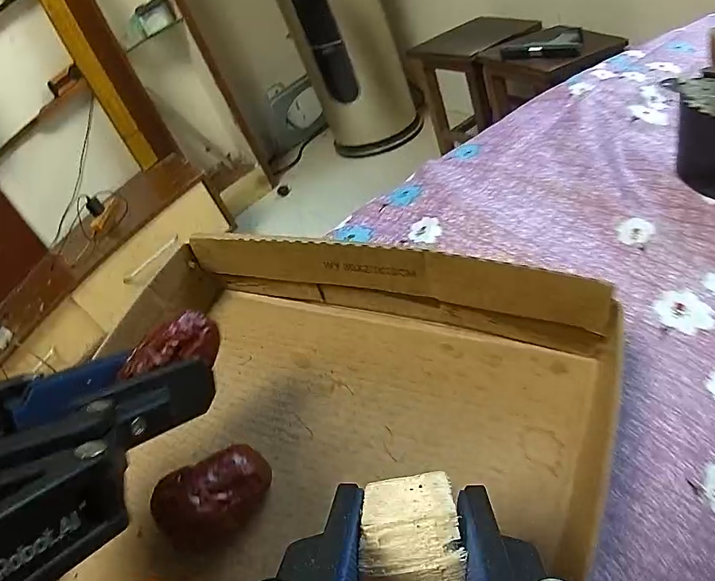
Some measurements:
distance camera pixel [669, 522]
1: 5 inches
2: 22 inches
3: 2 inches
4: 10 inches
1

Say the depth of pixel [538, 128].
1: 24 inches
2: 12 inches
2

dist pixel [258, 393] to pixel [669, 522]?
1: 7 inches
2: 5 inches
1

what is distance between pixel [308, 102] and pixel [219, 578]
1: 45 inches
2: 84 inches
2

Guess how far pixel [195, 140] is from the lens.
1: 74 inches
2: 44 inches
1

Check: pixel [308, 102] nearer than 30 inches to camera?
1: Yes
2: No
2

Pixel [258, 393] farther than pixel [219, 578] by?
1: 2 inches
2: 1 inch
1

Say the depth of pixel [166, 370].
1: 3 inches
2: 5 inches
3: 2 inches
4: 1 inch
2

